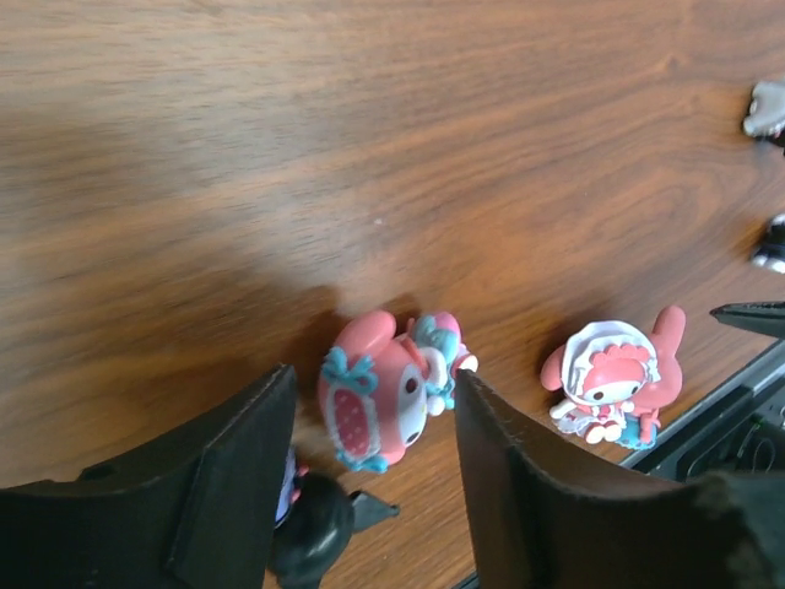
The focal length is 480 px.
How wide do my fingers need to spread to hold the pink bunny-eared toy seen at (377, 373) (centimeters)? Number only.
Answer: 4.0
